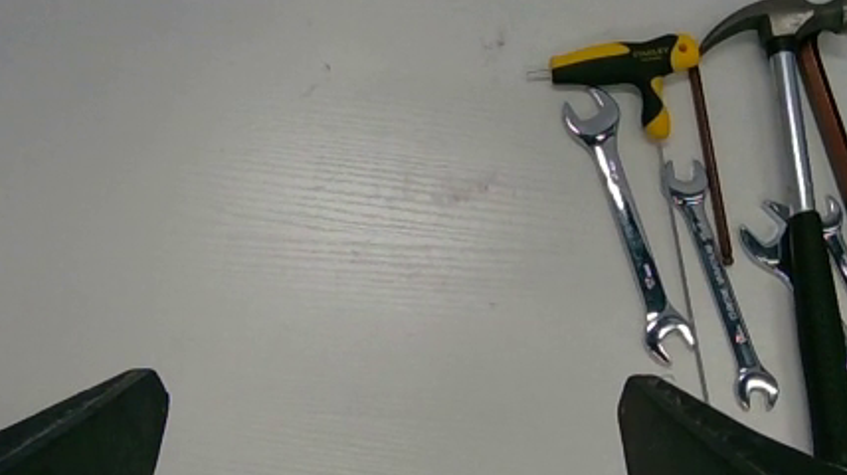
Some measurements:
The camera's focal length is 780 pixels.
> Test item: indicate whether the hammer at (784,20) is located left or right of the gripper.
right
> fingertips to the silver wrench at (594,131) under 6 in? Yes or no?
no
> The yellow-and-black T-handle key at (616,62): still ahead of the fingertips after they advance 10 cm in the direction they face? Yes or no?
yes
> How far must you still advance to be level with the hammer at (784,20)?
28.2 cm
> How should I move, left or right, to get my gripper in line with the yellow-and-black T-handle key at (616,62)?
right
